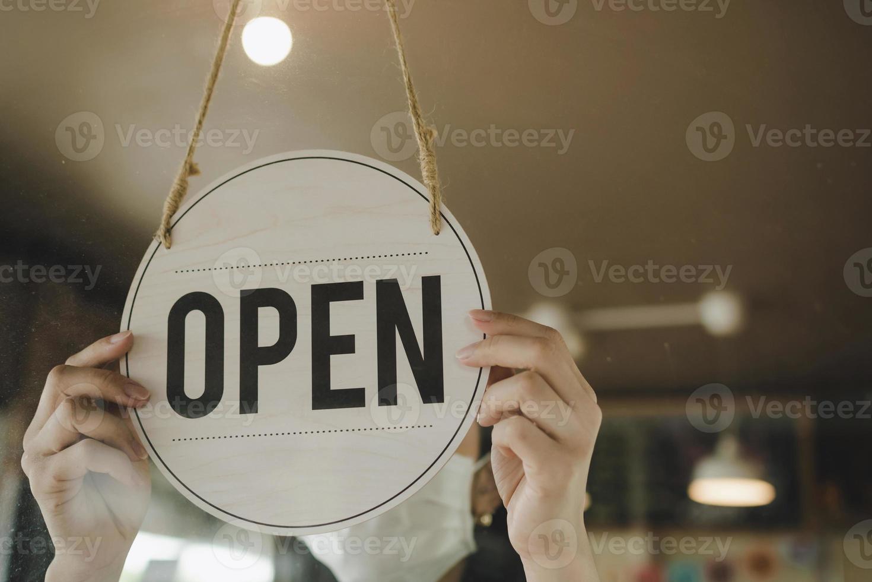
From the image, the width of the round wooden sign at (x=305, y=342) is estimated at 7.9 inches.
